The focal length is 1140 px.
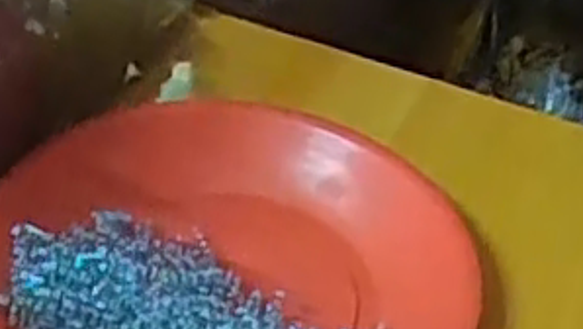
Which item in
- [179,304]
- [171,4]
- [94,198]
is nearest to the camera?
[179,304]

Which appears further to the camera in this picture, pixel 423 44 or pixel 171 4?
pixel 423 44

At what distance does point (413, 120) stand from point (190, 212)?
15.0 centimetres

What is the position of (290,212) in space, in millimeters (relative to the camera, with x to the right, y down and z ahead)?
(0, 21, 504)

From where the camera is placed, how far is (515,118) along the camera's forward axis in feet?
1.901

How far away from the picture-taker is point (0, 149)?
18.11 inches

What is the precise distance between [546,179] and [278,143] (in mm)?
146

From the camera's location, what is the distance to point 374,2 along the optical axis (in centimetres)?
135.9

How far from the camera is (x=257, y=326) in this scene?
43.0cm

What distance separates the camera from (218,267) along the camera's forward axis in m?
0.455

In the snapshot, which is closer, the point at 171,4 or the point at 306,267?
the point at 306,267

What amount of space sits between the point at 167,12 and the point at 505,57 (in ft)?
2.900

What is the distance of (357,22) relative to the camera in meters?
1.390

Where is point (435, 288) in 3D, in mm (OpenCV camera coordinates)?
(57, 49, 445)

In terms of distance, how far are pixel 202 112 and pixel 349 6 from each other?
848 millimetres

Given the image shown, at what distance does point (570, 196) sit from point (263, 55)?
178mm

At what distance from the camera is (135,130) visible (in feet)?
1.648

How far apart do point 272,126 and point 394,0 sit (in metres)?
0.866

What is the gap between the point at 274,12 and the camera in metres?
1.251

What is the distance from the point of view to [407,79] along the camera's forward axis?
606mm

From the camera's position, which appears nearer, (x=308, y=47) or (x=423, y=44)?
(x=308, y=47)

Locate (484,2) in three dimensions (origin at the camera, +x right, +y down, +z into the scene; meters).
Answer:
(0.231, -0.193, 1.367)

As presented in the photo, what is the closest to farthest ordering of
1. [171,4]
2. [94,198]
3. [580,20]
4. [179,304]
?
[179,304]
[94,198]
[171,4]
[580,20]
